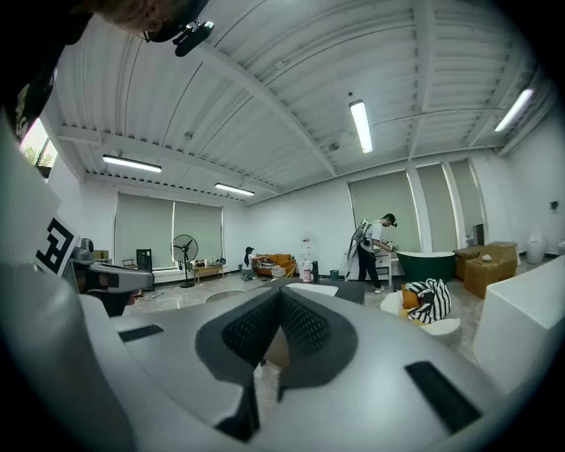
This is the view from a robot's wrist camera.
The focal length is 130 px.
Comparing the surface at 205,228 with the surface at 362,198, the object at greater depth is the surface at 205,228.
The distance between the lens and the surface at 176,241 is 306 centimeters.
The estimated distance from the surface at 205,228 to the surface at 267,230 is 223 centimeters.
